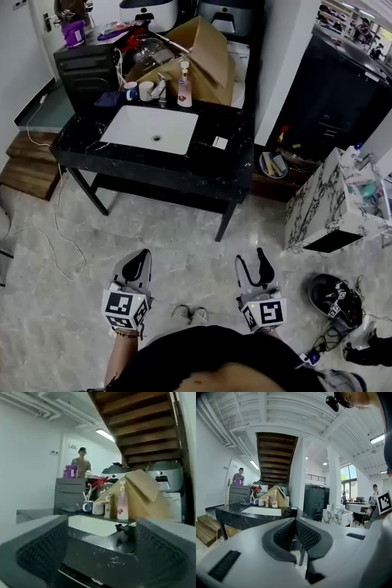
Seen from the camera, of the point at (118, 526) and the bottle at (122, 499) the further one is the bottle at (122, 499).
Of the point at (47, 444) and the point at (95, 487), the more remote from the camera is the point at (47, 444).
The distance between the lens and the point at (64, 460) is 314 cm.
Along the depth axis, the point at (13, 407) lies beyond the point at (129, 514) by 111 cm.
